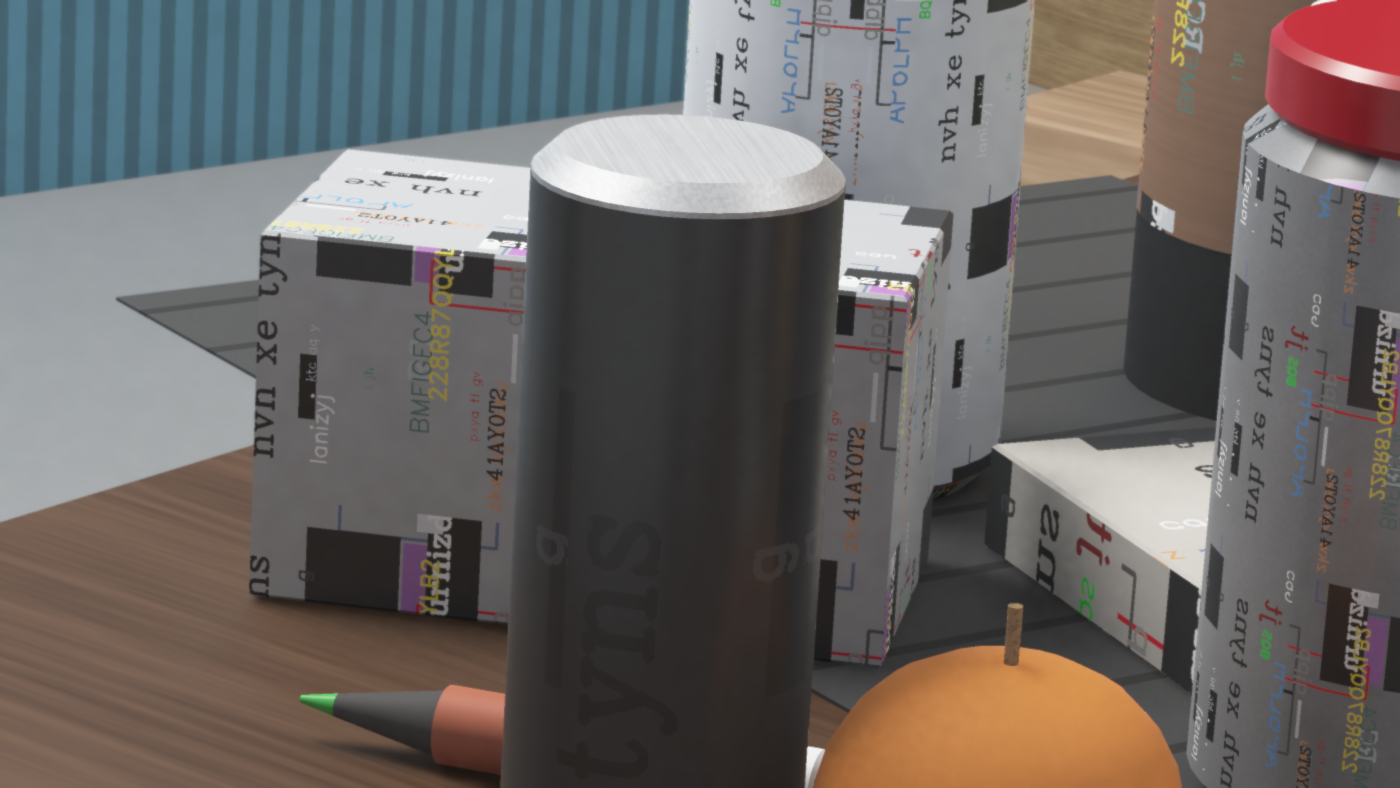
Range to the point at [1362, 205]?
[A] 1.265 m
[B] 0.621 m
[C] 0.887 m
[D] 1.806 m
C
distance camera the point at [922, 704]
[A] 0.564 m
[B] 0.380 m
[C] 1.248 m
[D] 0.839 m
D
How far from the camera would you say the point at [947, 390] is?
[A] 0.559 m
[B] 1.096 m
B
Please determine how far apart the point at [922, 704] and the point at [300, 573] are.
[A] 0.219 m
[B] 0.120 m
A
